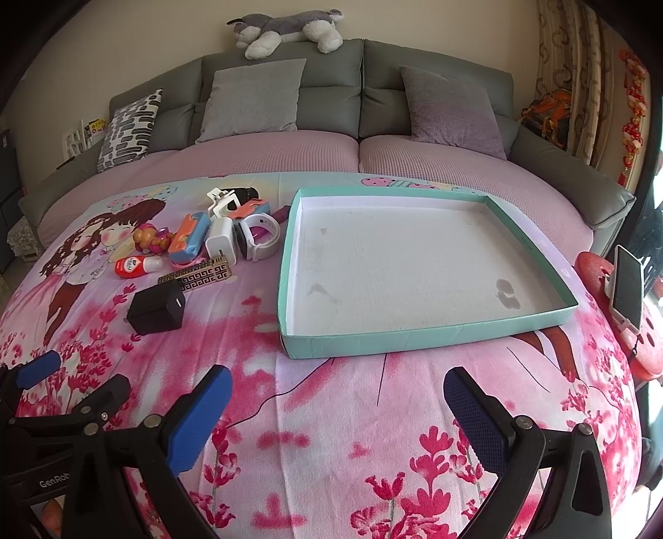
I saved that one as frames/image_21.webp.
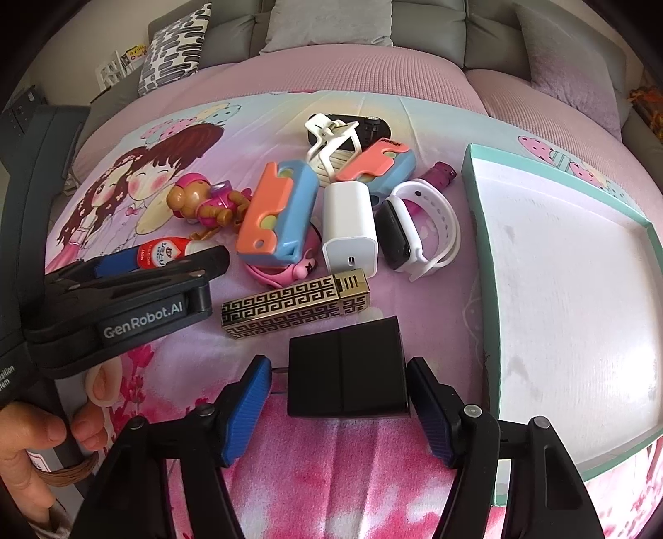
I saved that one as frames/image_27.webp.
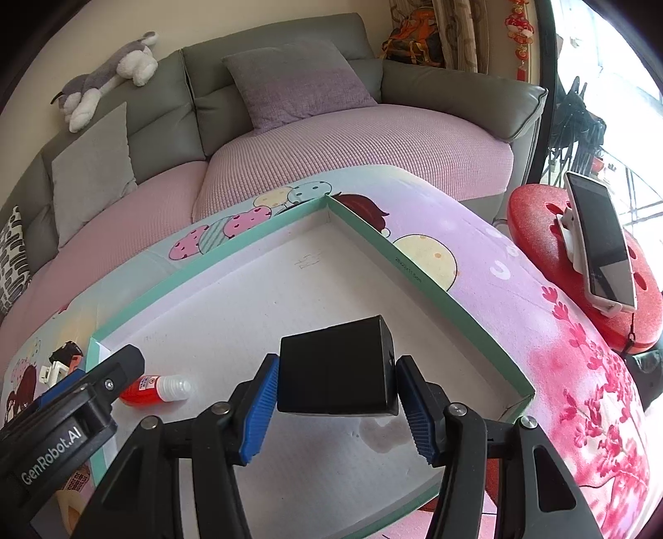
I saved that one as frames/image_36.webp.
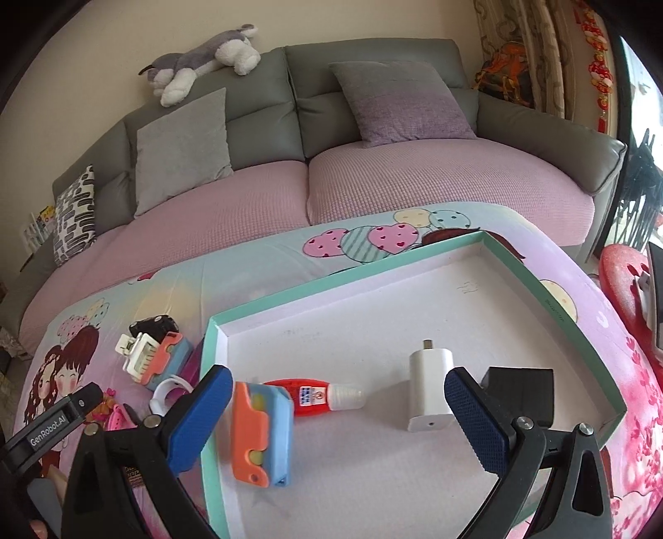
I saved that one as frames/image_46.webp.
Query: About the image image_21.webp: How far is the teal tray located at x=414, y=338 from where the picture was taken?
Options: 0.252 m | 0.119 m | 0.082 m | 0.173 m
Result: 0.173 m
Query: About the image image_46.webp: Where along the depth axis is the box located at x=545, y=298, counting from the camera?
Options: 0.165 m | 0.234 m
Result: 0.165 m
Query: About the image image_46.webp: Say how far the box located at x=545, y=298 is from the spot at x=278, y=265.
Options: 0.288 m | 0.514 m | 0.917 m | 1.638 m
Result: 0.288 m
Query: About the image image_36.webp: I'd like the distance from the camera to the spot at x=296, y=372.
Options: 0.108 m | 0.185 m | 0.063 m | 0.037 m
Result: 0.108 m
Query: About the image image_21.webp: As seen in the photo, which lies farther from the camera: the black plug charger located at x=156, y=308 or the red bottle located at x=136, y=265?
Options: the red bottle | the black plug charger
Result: the red bottle
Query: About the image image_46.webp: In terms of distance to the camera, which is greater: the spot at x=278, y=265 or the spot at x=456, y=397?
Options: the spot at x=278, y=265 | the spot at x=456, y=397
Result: the spot at x=278, y=265
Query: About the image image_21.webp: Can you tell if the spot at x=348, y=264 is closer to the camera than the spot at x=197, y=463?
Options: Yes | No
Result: No
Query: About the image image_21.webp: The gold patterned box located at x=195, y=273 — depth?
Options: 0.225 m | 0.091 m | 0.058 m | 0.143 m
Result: 0.225 m
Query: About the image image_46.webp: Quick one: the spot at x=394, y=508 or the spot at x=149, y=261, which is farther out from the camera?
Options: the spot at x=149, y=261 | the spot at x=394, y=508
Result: the spot at x=149, y=261
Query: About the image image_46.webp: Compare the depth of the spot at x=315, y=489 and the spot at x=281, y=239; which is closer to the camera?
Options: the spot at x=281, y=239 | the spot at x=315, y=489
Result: the spot at x=315, y=489
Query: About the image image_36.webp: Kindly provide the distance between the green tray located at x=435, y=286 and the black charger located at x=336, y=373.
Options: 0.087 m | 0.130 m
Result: 0.087 m
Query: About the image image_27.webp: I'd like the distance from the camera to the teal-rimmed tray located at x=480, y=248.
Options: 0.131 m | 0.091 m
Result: 0.131 m
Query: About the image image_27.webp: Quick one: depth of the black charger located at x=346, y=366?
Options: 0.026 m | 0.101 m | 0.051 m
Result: 0.101 m
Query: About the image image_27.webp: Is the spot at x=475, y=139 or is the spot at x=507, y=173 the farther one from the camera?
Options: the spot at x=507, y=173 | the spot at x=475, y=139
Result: the spot at x=475, y=139
